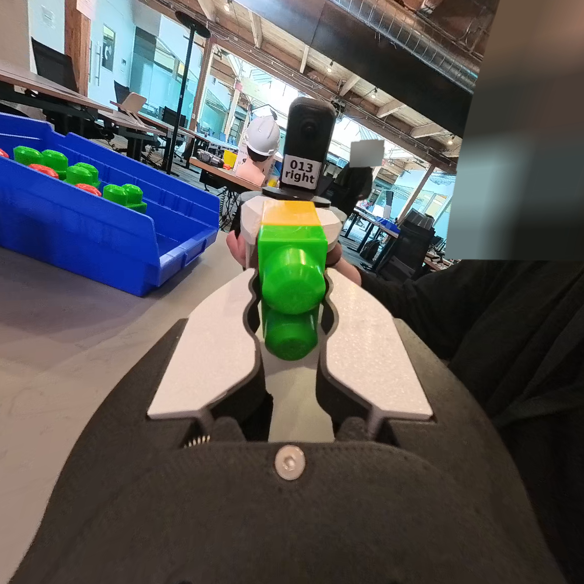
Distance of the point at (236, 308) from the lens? 9.7 cm
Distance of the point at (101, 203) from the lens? 22.7 cm
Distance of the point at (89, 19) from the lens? 291.2 cm
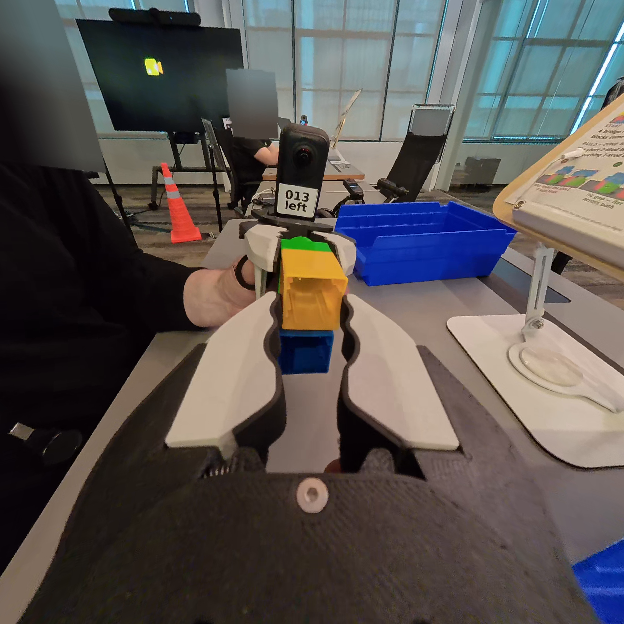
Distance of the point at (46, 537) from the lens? 19.1 cm
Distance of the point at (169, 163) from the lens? 449.6 cm
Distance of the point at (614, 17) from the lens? 378.7 cm
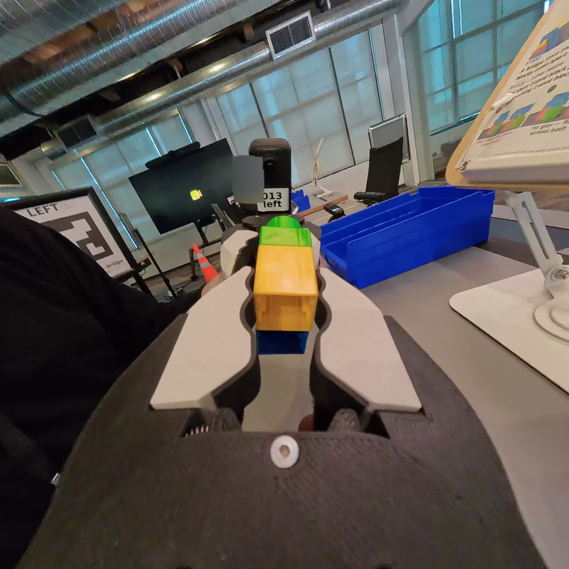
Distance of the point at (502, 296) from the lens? 31.4 cm
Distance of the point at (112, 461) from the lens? 5.2 cm
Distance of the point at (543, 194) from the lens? 237.1 cm
